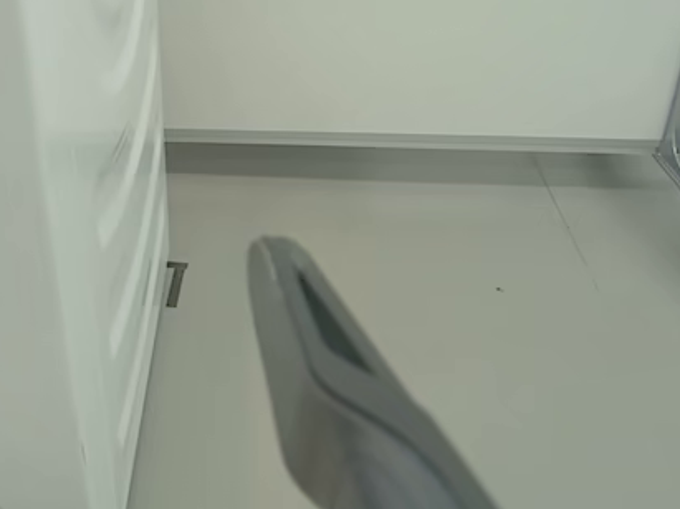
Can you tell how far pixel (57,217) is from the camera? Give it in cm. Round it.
approx. 37 centimetres
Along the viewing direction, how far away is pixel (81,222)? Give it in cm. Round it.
approx. 41 centimetres
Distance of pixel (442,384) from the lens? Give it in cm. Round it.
approx. 78 centimetres
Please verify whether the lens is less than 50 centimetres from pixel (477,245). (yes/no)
no
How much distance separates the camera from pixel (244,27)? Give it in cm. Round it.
approx. 90 centimetres
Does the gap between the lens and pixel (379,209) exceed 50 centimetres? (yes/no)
yes
